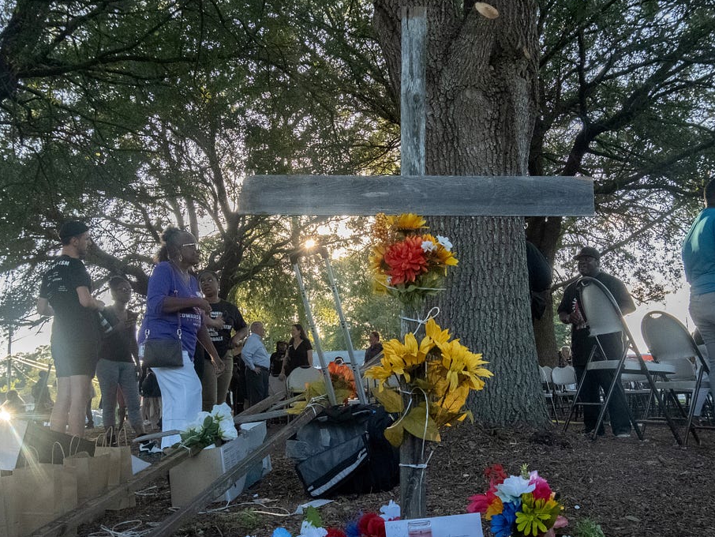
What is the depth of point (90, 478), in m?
3.984
